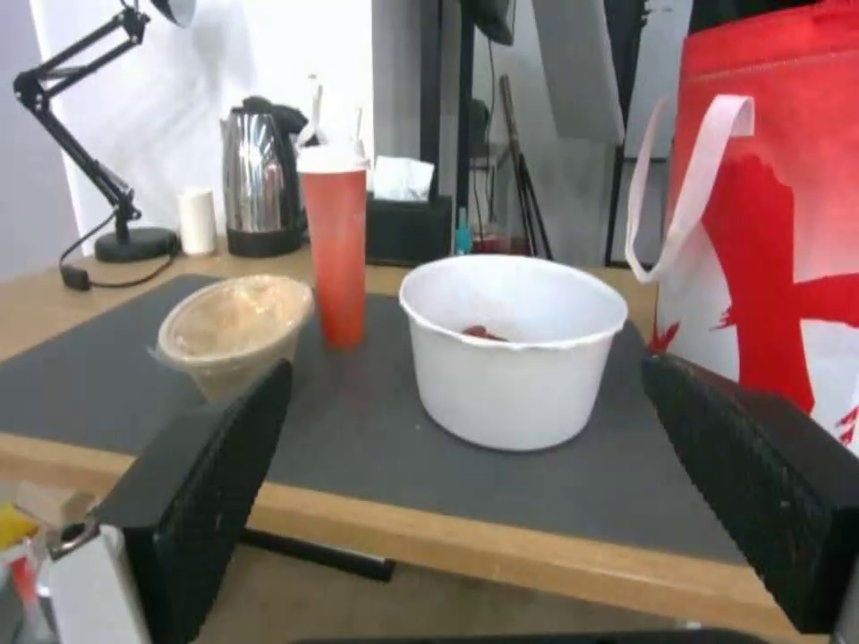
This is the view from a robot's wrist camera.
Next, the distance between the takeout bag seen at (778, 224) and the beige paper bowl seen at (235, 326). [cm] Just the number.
54.4
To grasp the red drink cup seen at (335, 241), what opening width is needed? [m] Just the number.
0.067
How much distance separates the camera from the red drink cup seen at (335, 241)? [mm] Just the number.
527
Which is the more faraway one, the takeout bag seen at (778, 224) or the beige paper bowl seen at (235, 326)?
beige paper bowl
